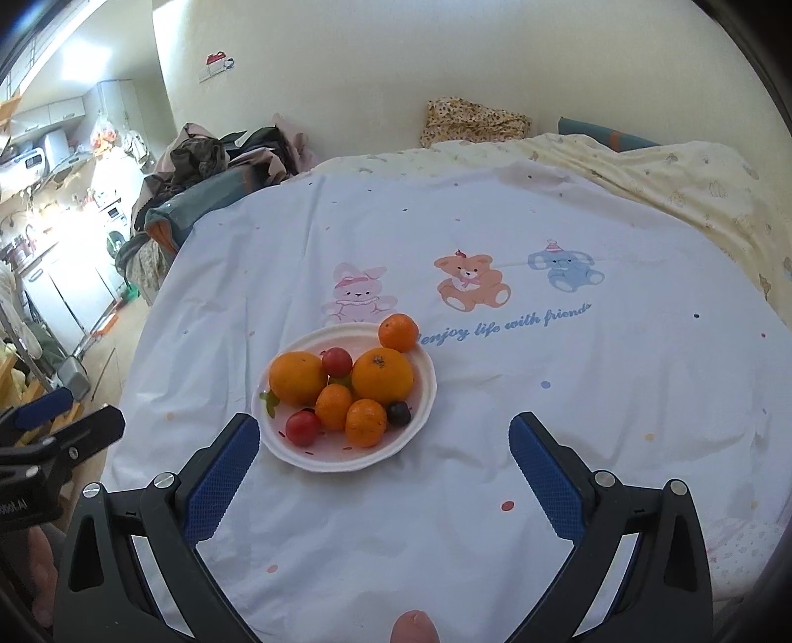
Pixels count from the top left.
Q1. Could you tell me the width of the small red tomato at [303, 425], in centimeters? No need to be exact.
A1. 3 cm

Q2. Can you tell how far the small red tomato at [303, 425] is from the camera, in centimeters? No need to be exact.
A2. 27 cm

